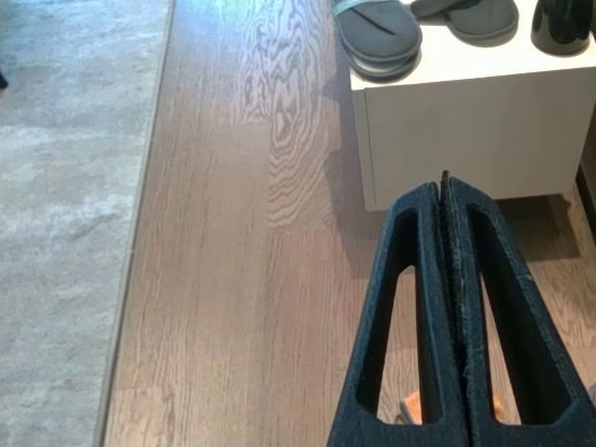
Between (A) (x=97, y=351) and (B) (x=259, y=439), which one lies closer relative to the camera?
(B) (x=259, y=439)

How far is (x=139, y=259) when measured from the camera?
4.622 feet

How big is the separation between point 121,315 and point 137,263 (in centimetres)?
11.7

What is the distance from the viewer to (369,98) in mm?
1051

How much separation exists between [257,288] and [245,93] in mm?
550

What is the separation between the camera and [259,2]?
1.878m

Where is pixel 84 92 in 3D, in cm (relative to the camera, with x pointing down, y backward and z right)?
(-31.5, -173.2, -50.6)

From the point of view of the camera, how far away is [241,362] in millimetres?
1236

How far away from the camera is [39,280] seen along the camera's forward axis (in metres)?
1.408

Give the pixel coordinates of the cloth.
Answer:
[415,407]

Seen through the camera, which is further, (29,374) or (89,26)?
(89,26)

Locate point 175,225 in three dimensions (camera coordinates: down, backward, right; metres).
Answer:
(0.004, -1.447, -0.247)

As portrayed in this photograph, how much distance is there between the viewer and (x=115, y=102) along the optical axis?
1697 millimetres

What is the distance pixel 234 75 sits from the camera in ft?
5.611

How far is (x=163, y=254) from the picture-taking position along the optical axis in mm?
1405

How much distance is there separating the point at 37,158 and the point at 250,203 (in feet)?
1.686

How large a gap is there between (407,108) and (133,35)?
102.9cm

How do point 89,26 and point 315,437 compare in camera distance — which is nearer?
point 315,437
